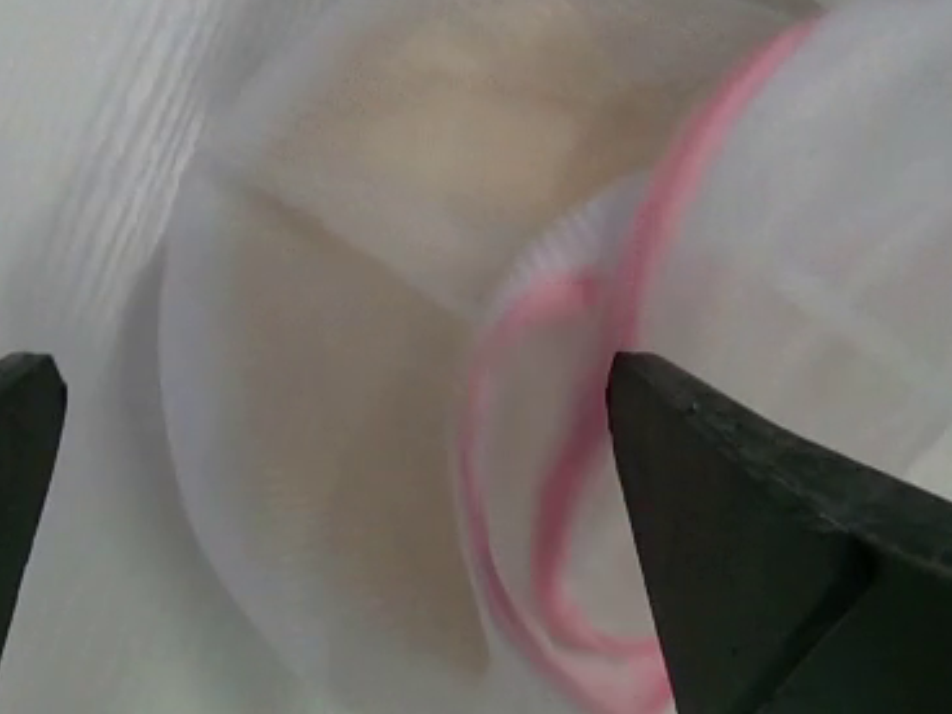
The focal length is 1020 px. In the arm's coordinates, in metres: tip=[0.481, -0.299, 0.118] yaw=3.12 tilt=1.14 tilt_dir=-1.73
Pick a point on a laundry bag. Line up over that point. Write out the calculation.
Laundry bag: at (759, 190)
Spot straight below the gripper: (239, 412)
Error right in the image ≈ 0.058 m
Error up in the image ≈ 0.024 m
Image right, in the arm's axes = (cos(yaw), sin(yaw)) = (cos(3.12), sin(3.12)) = (-1.000, 0.022)
Image up, in the arm's axes = (-sin(yaw), cos(yaw)) = (-0.022, -1.000)
Move = error right * image right + error up * image up = 0.058 * (-1.000, 0.022) + 0.024 * (-0.022, -1.000) = (-0.059, -0.023) m
Goal = tip + move = (0.481, -0.299) + (-0.059, -0.023) = (0.422, -0.322) m
Length of the move = sqrt((-0.059)^2 + (-0.023)^2) = 0.063 m
Lined up already (within 0.02 m)? 0.063 >= 0.02, so no
